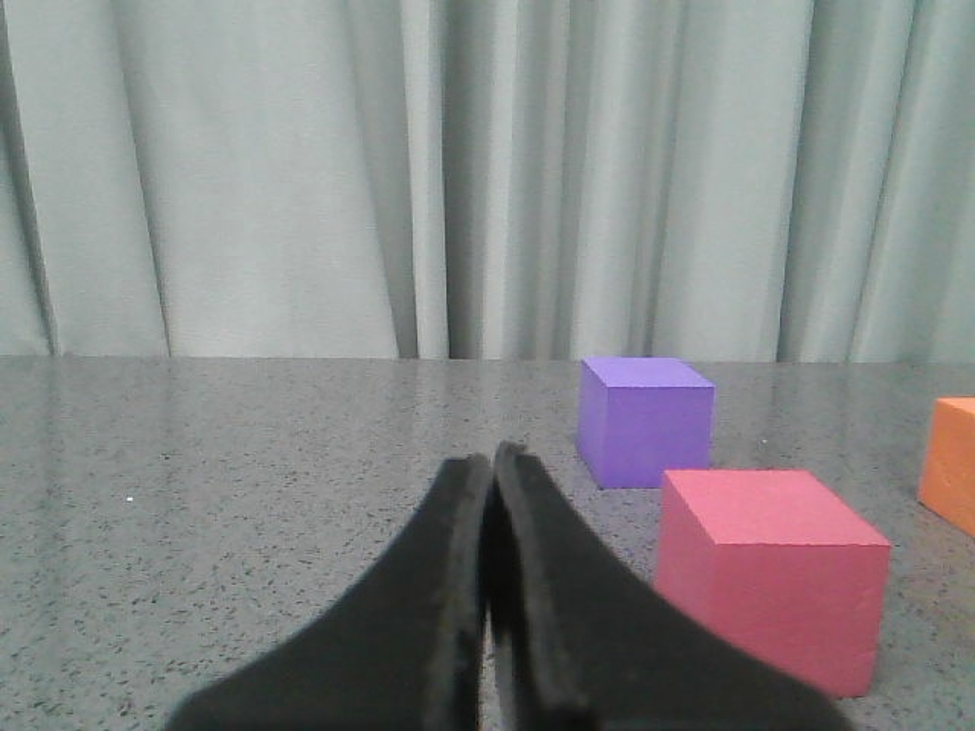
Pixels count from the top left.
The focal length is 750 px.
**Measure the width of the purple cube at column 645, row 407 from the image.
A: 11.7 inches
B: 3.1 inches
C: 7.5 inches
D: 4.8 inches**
B

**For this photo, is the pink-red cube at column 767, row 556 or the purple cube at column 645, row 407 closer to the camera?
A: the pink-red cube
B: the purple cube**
A

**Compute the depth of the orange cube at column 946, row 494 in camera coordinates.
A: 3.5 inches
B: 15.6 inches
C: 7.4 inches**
B

